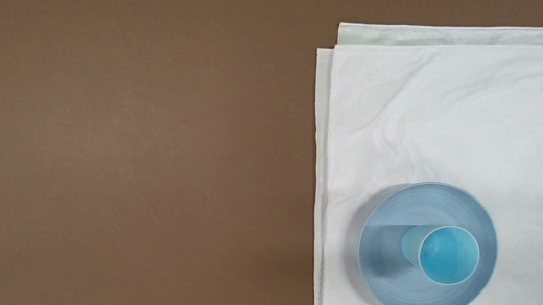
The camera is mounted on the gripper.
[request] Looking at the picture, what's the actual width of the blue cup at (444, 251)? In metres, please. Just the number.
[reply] 0.094
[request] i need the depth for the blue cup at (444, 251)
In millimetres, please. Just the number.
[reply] 545
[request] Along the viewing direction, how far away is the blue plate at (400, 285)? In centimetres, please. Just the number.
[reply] 59.1
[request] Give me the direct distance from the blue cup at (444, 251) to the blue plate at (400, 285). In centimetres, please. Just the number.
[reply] 8.2
